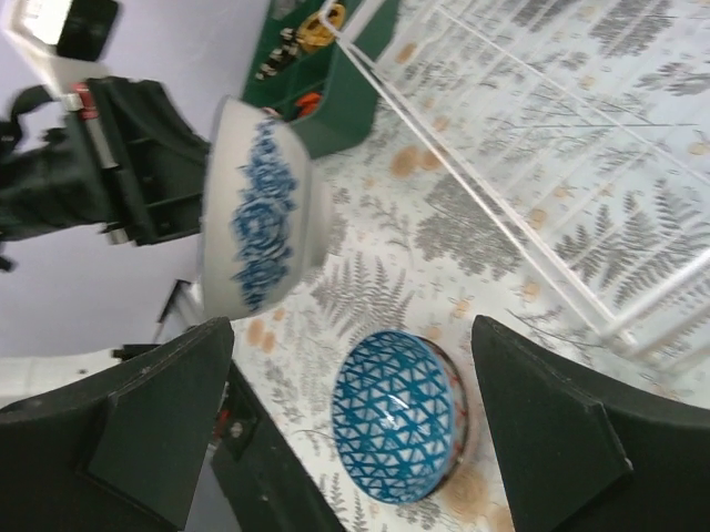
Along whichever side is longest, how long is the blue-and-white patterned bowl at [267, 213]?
Maybe 89 millimetres.
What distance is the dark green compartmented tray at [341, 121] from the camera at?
Somewhere near 507 millimetres.
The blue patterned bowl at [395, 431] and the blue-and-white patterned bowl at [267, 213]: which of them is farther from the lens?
I think the blue patterned bowl.
